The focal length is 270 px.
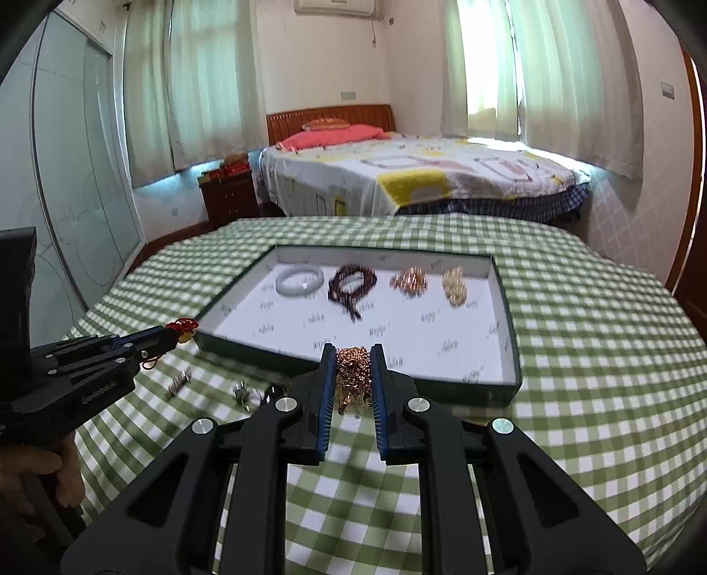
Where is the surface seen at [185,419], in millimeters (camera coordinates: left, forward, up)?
(159, 200, -127)

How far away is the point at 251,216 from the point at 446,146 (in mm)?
1647

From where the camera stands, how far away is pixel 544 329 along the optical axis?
0.828 feet

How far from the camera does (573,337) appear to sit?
0.761 ft

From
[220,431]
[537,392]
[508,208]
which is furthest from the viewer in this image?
[508,208]

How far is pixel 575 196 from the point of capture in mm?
1032

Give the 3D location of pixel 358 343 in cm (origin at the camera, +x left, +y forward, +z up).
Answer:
(-0.5, 27.2, -5.9)

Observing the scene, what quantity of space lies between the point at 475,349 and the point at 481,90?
2.046 meters

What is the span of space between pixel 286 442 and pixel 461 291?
28.3cm

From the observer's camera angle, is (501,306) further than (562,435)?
Yes

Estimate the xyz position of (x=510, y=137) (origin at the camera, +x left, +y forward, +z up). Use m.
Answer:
(-1.073, 1.433, 1.012)

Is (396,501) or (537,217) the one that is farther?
(537,217)

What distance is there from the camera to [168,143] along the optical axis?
172.6 cm

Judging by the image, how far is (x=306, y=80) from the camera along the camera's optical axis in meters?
2.124

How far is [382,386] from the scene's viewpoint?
0.281 ft

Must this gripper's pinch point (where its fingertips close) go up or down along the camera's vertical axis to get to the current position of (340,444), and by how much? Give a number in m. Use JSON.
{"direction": "down", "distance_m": 0.085}

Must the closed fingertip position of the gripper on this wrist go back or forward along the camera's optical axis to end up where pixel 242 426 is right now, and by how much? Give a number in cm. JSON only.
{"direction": "back", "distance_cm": 6.4}

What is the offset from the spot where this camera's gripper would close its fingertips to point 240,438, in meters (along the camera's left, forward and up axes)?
(0.033, -0.066, -0.006)

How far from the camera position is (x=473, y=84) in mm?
1467

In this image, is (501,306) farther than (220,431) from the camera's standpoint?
Yes

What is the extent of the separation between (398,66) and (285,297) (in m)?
2.989

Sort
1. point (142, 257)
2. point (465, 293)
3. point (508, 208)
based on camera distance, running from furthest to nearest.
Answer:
point (142, 257) → point (508, 208) → point (465, 293)

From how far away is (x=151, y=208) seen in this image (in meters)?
1.998

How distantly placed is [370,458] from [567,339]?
24.4 cm

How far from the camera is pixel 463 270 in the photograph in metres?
0.349

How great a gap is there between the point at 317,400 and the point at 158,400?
0.254 m

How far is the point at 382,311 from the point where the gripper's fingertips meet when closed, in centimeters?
18.4
